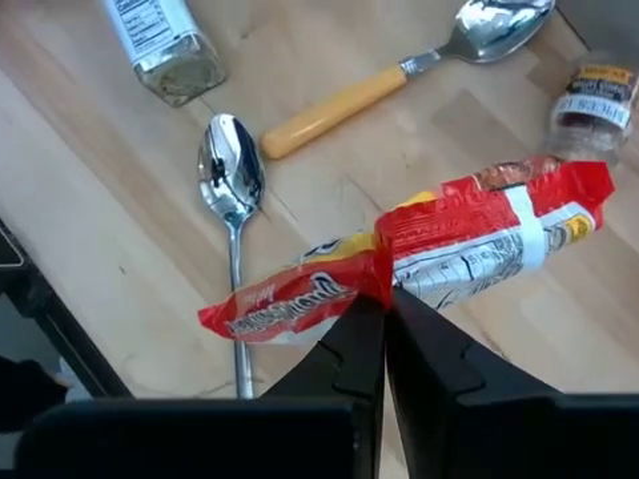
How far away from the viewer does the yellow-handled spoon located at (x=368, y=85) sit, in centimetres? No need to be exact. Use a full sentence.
The z-distance from the camera to the yellow-handled spoon located at (x=368, y=85) is 26 centimetres.
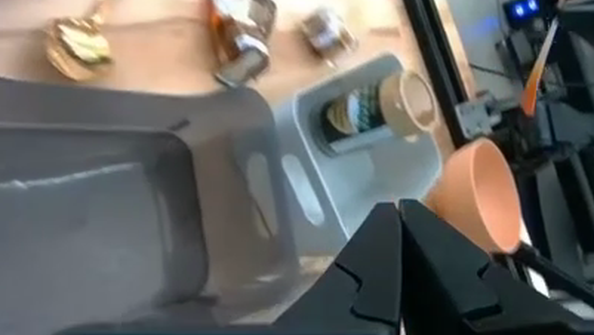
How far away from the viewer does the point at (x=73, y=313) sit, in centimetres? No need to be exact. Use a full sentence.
The z-distance from the camera to the point at (x=73, y=313) is 29 centimetres.
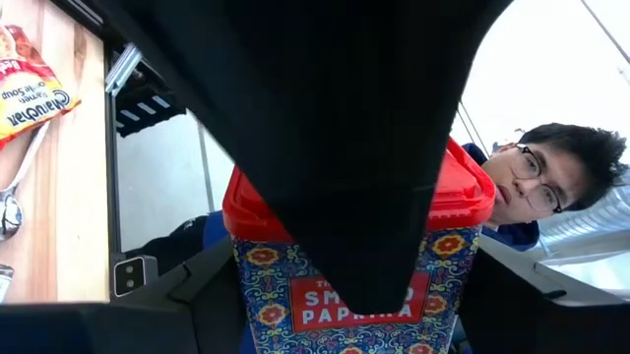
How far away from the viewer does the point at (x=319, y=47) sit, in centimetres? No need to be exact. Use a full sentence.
The z-distance from the camera to the point at (x=319, y=47) is 4 centimetres.
